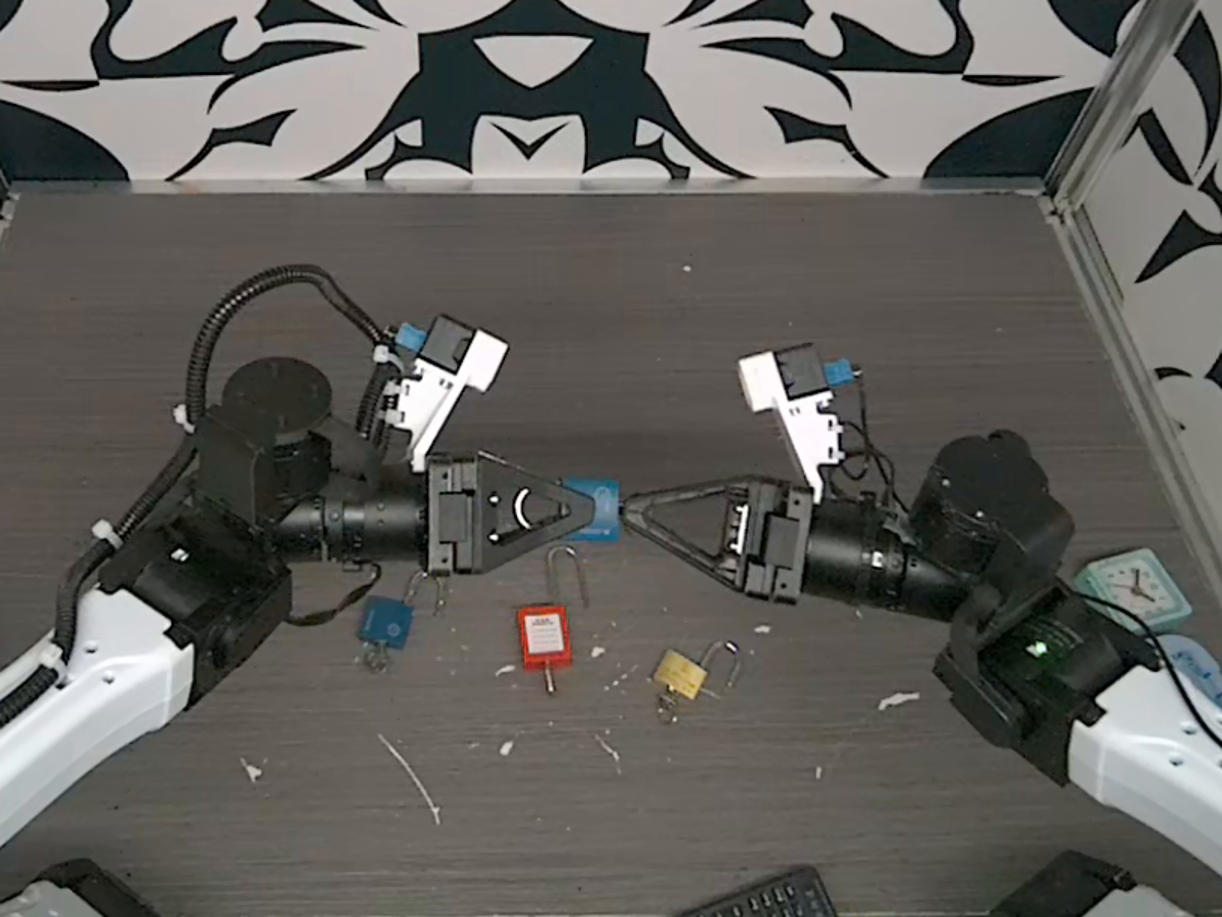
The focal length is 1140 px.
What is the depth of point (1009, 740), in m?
0.58
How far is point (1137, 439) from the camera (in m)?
1.07
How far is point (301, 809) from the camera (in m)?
0.84
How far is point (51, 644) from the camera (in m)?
0.53
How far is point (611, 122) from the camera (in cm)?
122.7
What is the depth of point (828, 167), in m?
1.28
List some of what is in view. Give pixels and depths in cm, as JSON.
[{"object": "brass padlock", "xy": [686, 675], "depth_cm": 89.9}, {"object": "teal alarm clock", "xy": [1140, 582], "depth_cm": 93.0}, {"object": "red safety padlock", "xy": [544, 635], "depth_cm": 89.8}]
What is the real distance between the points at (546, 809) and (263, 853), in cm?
20.8
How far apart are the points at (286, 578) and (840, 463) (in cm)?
32.2
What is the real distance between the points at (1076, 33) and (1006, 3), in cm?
9.5
